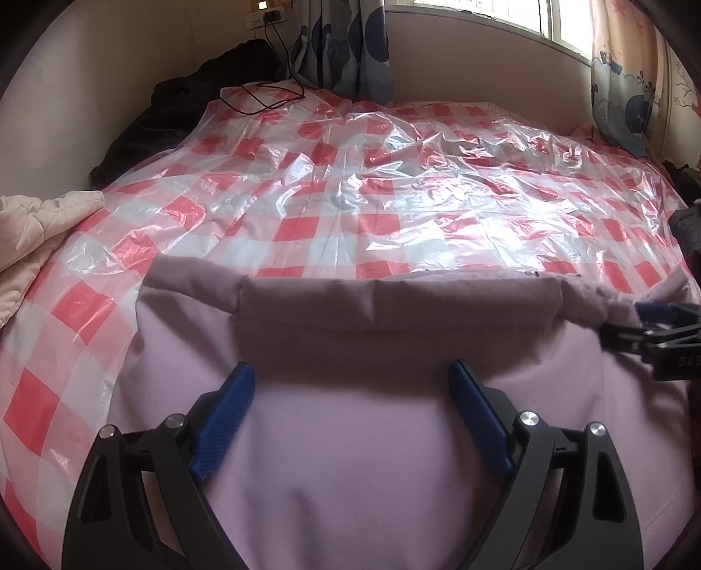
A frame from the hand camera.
How far is the surface at 171,254 from where the picture was taken, in centimetres? 28.0 cm.
Which one is closer up, the surface at 285,123 or the surface at 516,398? The surface at 516,398.
how far past the surface at 484,431 is the surface at 410,197, depth-wise
Report lengths in centimetres. 31.2 cm.
Find the depth of the surface at 363,247. Report lengths in centimetres. 31.3 cm.
How far apart are the surface at 285,123 and the surface at 516,398 in real space, point to point, in centimetres? 61.9 cm.
Tell me the distance between the camera and the surface at 462,328. Report lengths in centimetres. 12.6 cm.
